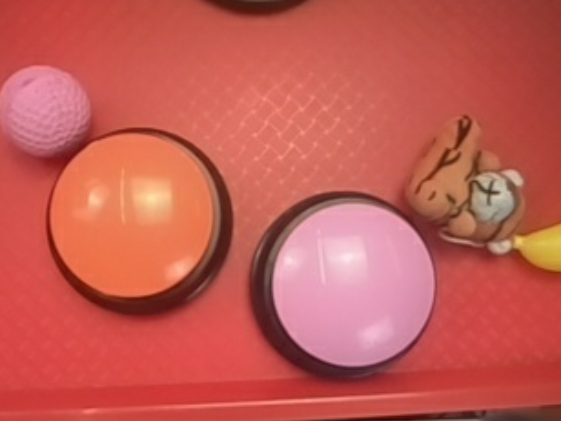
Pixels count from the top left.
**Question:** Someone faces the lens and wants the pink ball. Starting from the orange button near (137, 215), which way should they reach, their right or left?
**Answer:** right

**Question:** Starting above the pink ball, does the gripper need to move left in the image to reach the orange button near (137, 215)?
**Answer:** no

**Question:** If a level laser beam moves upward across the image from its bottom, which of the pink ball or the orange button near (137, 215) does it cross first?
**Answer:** the orange button

